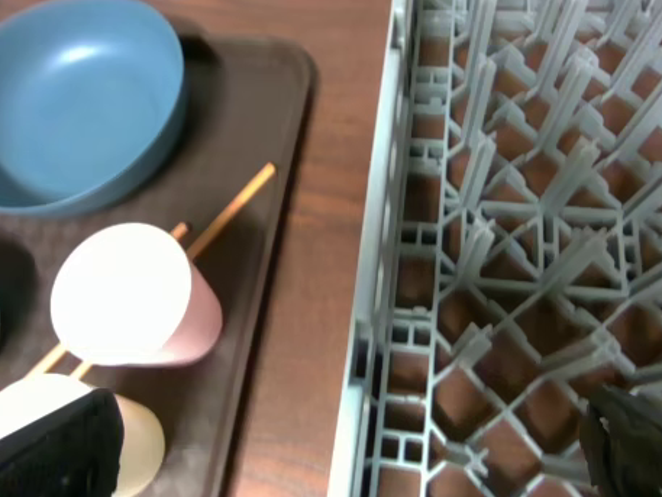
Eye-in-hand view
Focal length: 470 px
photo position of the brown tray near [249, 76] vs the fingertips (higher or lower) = higher
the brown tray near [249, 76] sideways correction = left: 3.2 inches
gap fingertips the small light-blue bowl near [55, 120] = 16.5 inches
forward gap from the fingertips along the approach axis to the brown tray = 14.0 inches
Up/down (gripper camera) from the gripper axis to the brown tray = up
